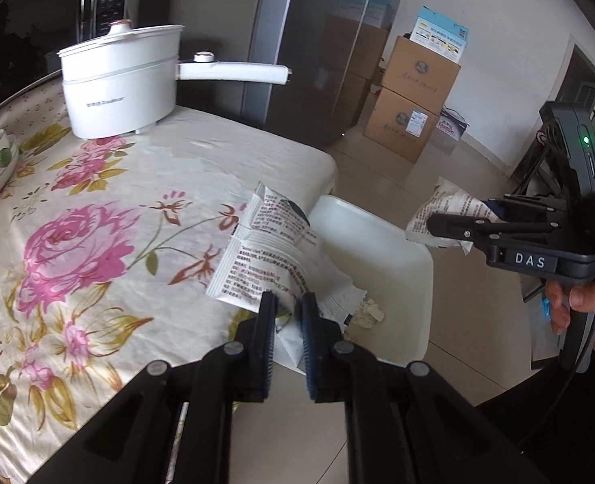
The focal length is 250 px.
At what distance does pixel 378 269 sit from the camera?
0.437 m

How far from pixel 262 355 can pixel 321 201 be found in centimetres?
32.5

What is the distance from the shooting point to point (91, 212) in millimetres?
207

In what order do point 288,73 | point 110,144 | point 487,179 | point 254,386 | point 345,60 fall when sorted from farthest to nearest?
1. point 487,179
2. point 345,60
3. point 288,73
4. point 110,144
5. point 254,386

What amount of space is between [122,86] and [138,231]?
234 millimetres

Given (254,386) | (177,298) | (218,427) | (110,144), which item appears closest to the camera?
(218,427)

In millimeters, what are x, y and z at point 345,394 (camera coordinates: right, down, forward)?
(15, 46, 64)

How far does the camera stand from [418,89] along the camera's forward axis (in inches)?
36.05

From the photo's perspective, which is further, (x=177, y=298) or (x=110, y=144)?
(x=110, y=144)

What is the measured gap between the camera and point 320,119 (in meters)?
0.749

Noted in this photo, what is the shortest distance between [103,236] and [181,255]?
0.093m

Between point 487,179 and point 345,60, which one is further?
point 487,179

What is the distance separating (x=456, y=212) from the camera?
0.166 m

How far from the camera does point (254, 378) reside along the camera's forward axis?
2.58 inches

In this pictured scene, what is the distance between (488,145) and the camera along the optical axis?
1.853 meters

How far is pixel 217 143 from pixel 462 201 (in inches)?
12.78

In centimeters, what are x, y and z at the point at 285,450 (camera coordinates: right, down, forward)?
(-1.8, 38.8, 34.1)

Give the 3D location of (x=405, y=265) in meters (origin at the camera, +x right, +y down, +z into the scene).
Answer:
(0.186, 0.040, 0.397)

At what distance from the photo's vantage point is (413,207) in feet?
2.936

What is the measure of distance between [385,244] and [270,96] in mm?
371

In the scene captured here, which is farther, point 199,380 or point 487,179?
point 487,179

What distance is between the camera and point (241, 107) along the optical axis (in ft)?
1.646

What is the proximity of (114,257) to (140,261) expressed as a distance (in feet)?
0.097
